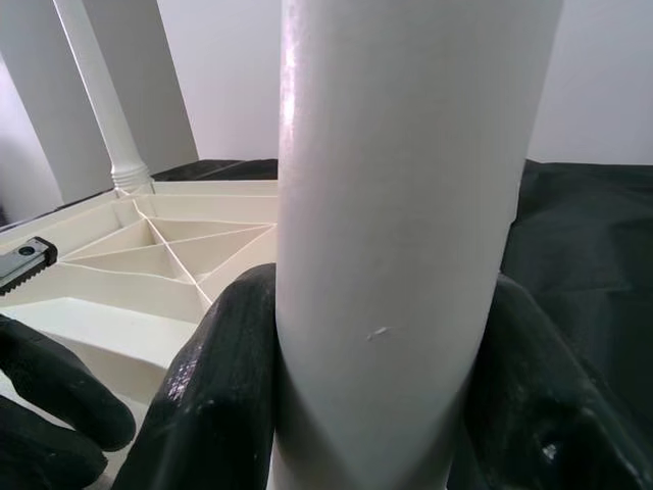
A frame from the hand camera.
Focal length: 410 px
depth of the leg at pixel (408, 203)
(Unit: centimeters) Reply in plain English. Along the camera's viewing axis, the leg at pixel (408, 203) is 5.3 centimeters out.
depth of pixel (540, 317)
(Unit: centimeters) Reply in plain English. Along the camera's viewing axis, pixel (540, 317) is 6.3 centimeters out.
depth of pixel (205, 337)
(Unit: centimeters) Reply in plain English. Along the camera's viewing axis, pixel (205, 337) is 6.3 centimeters out.
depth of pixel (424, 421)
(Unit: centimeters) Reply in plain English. Along the camera's viewing axis, pixel (424, 421) is 6.3 centimeters out.
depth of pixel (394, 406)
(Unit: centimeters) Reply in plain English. Along the camera's viewing axis, pixel (394, 406) is 6.1 centimeters out.
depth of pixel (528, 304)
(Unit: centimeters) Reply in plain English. Along the camera's viewing axis, pixel (528, 304) is 6.6 centimeters out.
